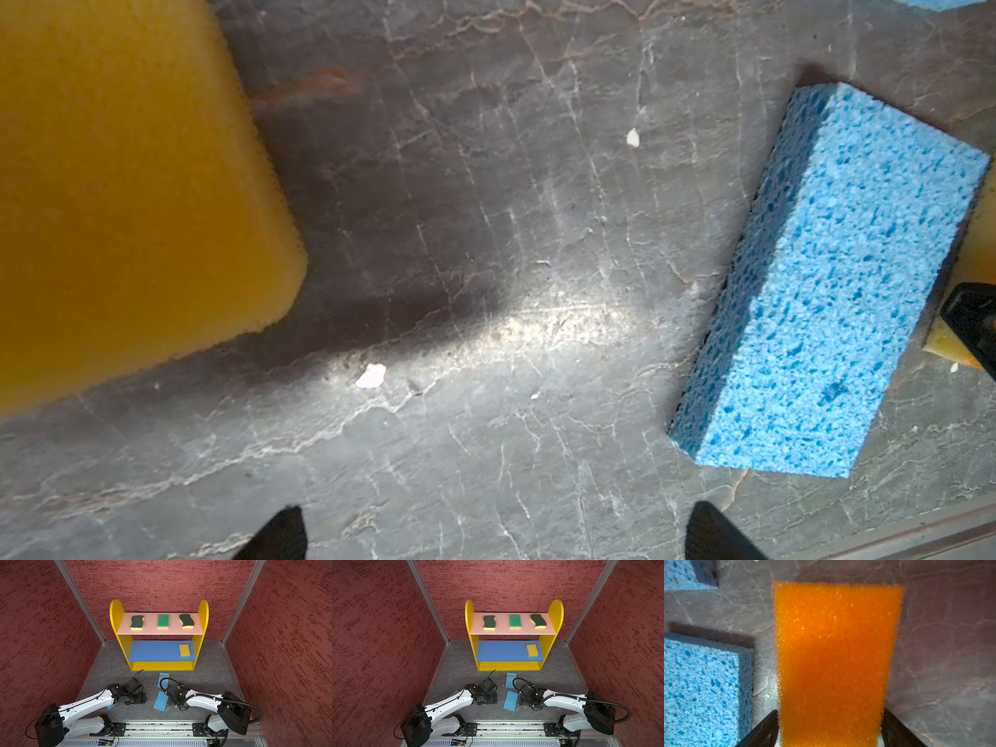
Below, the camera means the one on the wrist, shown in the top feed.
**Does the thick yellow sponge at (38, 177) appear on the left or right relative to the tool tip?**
Left

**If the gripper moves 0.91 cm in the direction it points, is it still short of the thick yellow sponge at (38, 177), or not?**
Yes

